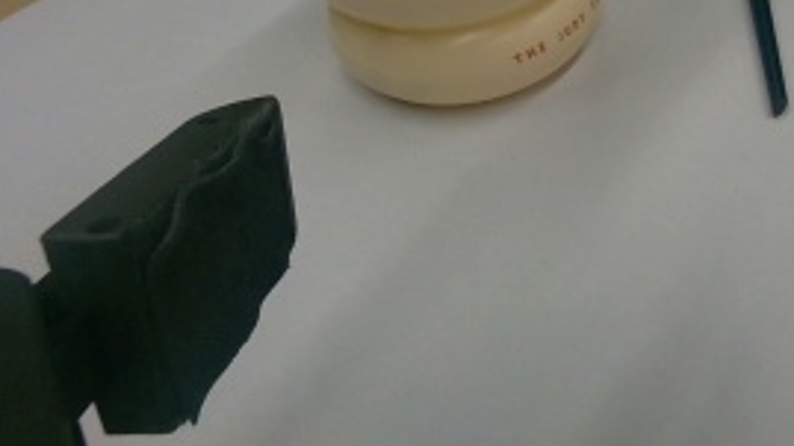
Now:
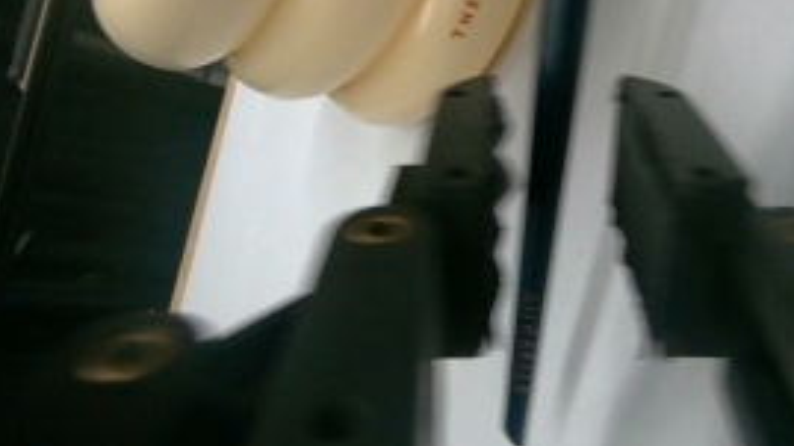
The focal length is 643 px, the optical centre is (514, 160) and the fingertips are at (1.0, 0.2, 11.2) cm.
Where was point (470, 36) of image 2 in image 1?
[522, 66]
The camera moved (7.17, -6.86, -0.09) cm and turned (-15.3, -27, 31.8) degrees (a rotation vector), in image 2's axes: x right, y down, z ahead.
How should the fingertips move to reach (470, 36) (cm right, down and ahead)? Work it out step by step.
Match in image 1: (522, 66)
Lens distortion: small
Corrected for the turn = (522, 66) rotated by (15.3, 27, -31.8) degrees = (731, -217)
Shift in x = 731 − 470 = 261 px
Pixels from centre = 731 − 514 = 217 px
Depth = (focal length × move right − pixels from centre × move ahead) ÷ shift = (643 × 7.17 − 217 × (-0.09)) ÷ 261 = (4610.31 − (-19.53)) ÷ 261 = 4629.84 ÷ 261 = 17.7 cm
Right of the camera = (x − centre x) × depth ÷ focal length = (470 − 514) × 17.7 ÷ 643 = -1.2 cm
Down from the camera = (y − centre y) × depth ÷ focal length = (36 − 160) × 17.7 ÷ 643 = -3.4 cm
Offset = (right, down, depth) − fingertips = (-1.2, -3.4, 17.7) − (1.0, 0.2, 11.2) = (-2.2, -3.6, 6.5) cm
Would closing now pinch that exact spot? no
